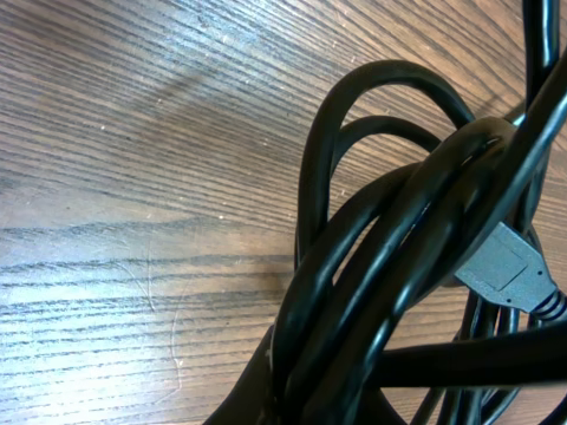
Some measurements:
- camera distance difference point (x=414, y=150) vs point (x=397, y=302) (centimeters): 15.8
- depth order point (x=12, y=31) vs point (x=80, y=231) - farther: point (x=80, y=231)
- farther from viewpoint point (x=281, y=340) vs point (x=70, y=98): point (x=70, y=98)
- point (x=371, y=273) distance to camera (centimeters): 6.6
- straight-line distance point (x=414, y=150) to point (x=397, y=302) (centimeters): 17.6
